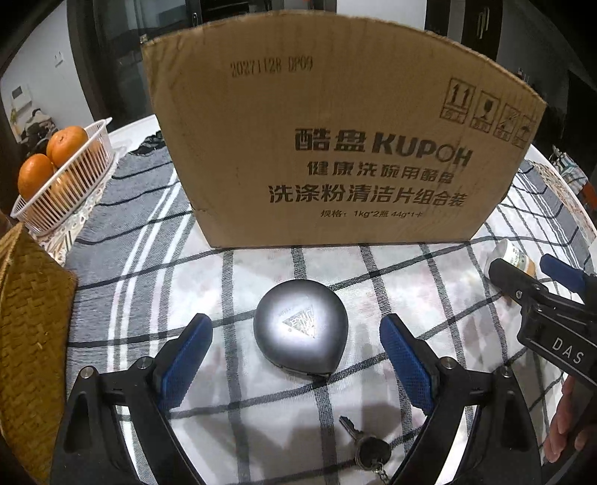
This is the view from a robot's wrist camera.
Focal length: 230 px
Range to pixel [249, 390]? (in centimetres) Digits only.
11.7

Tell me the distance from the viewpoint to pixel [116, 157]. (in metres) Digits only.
0.302

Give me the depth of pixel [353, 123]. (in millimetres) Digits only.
89

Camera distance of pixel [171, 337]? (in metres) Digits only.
0.134

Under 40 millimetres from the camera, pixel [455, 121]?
No

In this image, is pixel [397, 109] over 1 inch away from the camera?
Yes

